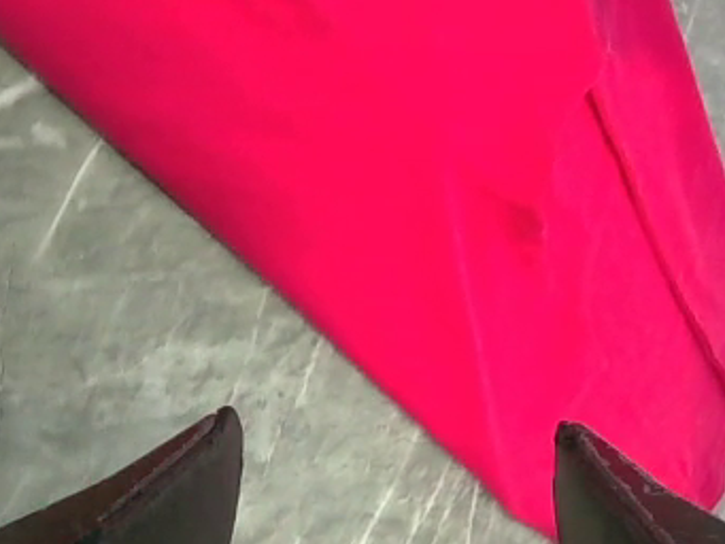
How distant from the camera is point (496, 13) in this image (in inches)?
13.01

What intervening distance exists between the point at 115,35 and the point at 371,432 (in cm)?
17.0

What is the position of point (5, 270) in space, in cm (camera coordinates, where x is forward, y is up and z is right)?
(21.1, 0.0, -8.7)

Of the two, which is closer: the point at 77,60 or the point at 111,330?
the point at 77,60

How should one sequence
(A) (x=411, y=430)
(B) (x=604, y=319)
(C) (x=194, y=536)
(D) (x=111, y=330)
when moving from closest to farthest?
(C) (x=194, y=536), (D) (x=111, y=330), (A) (x=411, y=430), (B) (x=604, y=319)

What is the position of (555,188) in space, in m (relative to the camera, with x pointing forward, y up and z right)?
(0.384, 0.039, 0.090)

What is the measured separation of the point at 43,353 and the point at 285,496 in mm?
105

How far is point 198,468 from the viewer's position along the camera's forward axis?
0.123 metres

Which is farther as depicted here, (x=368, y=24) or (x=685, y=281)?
(x=685, y=281)

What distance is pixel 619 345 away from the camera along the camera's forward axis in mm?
459

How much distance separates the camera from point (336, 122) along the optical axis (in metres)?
0.273

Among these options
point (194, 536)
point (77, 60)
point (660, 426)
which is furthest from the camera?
point (660, 426)

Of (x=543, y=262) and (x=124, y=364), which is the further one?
(x=543, y=262)

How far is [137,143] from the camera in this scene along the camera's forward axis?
0.227m

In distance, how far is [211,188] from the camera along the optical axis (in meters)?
0.242

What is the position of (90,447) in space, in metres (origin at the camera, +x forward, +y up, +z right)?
(0.232, -0.049, -0.075)

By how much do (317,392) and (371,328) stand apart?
0.030m

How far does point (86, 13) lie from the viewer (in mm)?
207

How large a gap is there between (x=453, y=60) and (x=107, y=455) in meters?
0.187

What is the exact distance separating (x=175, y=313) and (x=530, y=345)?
19.5 cm

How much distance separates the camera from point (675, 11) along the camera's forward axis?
1.510 feet

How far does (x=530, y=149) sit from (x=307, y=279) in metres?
0.134

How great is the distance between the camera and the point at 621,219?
44.1 centimetres
